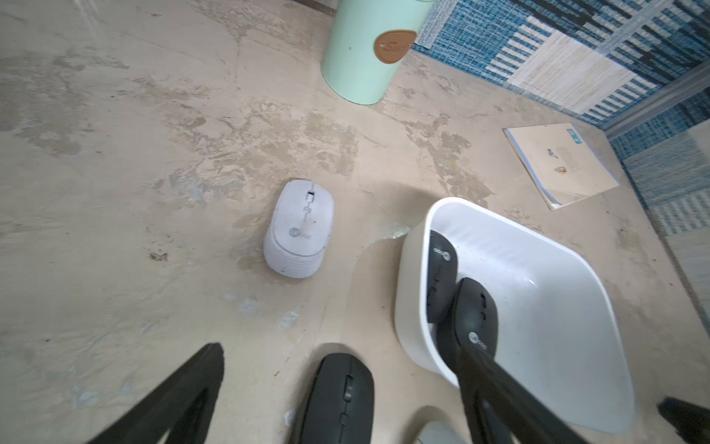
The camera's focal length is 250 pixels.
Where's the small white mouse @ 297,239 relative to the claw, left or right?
left
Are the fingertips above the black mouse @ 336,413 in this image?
yes
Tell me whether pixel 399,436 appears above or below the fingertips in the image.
below
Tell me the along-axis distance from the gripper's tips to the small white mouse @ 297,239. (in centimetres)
12.5
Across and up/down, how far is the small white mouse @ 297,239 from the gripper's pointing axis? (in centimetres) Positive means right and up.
(-4.1, -2.9)
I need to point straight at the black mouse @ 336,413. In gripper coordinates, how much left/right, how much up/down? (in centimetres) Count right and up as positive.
(-0.5, -11.7)
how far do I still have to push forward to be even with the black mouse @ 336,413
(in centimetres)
3.9
